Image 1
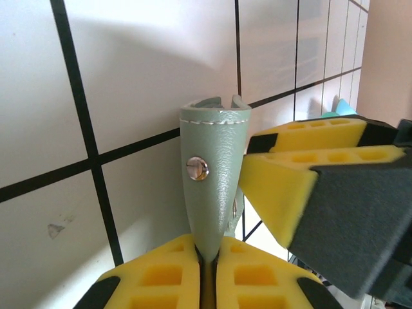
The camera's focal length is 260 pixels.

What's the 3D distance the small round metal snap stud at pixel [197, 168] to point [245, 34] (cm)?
11.8 centimeters
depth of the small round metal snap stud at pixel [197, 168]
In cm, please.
6.7 centimeters
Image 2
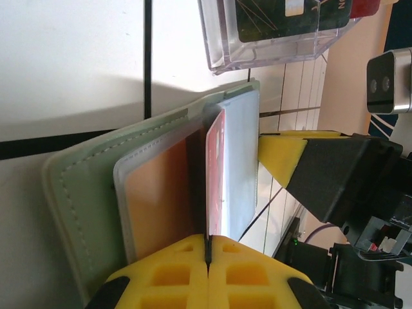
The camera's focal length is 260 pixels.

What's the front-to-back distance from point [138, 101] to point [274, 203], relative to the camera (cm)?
22.7 centimeters
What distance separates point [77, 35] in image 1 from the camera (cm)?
7.7 centimeters
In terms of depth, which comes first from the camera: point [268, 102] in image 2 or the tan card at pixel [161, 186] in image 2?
the tan card at pixel [161, 186] in image 2
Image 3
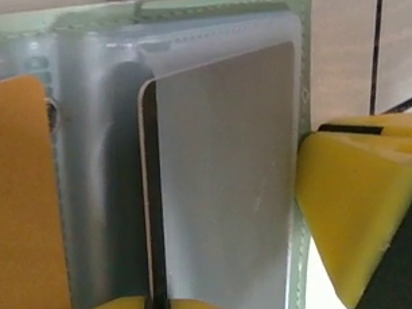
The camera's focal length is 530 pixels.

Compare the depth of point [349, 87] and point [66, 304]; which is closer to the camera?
point [66, 304]
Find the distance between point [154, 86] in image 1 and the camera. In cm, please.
10.4 centimeters
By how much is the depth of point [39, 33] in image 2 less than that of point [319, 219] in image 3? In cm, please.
7.3 centimeters
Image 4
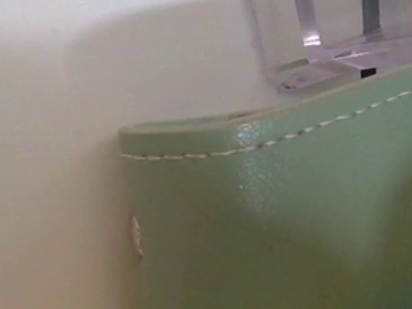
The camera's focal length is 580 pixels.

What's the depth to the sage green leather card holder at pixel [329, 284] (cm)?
8.6 centimeters
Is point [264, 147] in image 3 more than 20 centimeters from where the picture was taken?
no
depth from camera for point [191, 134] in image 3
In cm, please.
10.3 centimeters
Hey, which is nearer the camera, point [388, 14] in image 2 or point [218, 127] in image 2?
point [218, 127] in image 2
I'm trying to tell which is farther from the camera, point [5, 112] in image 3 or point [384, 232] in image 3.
point [384, 232] in image 3
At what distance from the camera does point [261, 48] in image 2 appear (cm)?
14.3 centimeters
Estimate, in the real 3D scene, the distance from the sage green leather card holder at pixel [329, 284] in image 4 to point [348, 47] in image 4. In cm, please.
4.4 centimeters
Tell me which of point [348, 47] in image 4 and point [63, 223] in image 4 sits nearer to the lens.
point [63, 223] in image 4
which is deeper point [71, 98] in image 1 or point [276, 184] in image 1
point [276, 184] in image 1
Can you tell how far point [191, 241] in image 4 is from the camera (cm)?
7.7 centimeters
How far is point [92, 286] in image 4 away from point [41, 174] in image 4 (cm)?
1.9 centimeters
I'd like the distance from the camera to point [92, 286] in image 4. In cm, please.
8.6 centimeters
